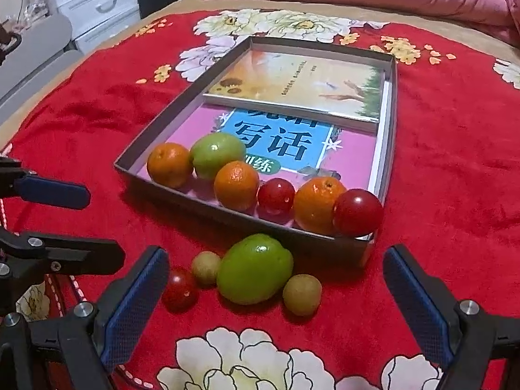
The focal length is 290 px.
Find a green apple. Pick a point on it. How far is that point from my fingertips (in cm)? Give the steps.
Where the fingertips would meet: at (280, 247), depth ≈ 12.9 cm
Green apple: at (217, 149), depth ≈ 22.5 cm
Forward = object depth - fingertip depth = 22.5 - 12.9 = 9.6 cm
Right of the fingertips ≈ -4.9 cm
Down from the fingertips ≈ -5.1 cm
Straight-line distance = sqrt(forward^2 + right^2 + down^2) = sqrt(9.6^2 + (-4.9)^2 + (-5.1)^2) = 11.9 cm
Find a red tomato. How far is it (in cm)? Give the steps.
Location: (358, 211)
Opposite edges: (358, 189), (358, 236)
Size in pixels = 236 - 189 = 47 px
Actual size ≈ 2.8 cm
Depth = focal length * actual size / size in pixels = 290 * 2.8 / 47 = 17.3 cm
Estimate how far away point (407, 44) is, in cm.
41.7
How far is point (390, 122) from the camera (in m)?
0.270
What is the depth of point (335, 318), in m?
0.165
